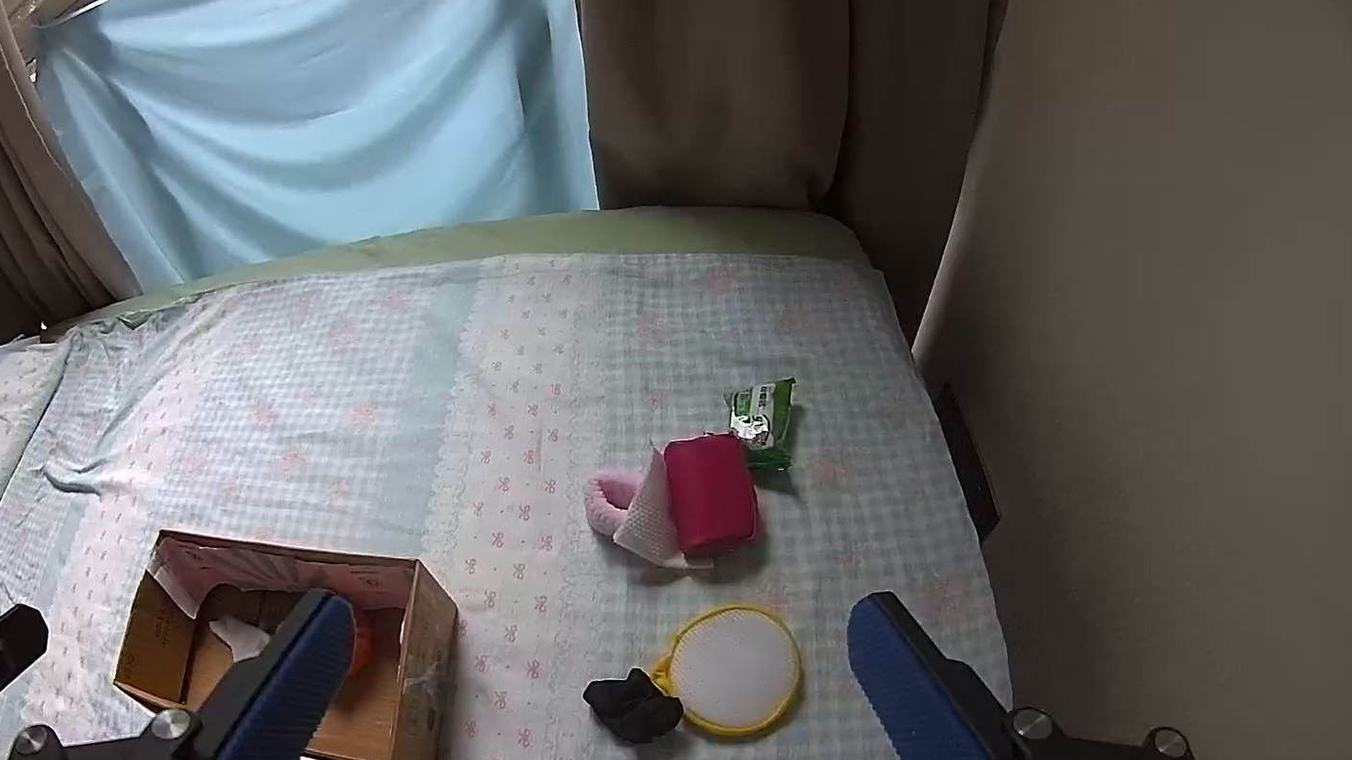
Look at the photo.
With the gripper camera view in mind, would the green wet-wipe pack be wider than 90 millimetres? no
Which way along the image's horizontal axis does the green wet-wipe pack need to go to meet the cloth at x=361, y=67? Reply with left or right. left
is the box at x=403, y=740 closer to the camera than the green wet-wipe pack or farther? one word please closer
Taking the box at x=403, y=740 as the reference point, is the green wet-wipe pack to the right or to the left in the picture? right
Which is it for the cloth at x=361, y=67 to reach the box at x=403, y=740: farther from the camera, or closer to it? closer
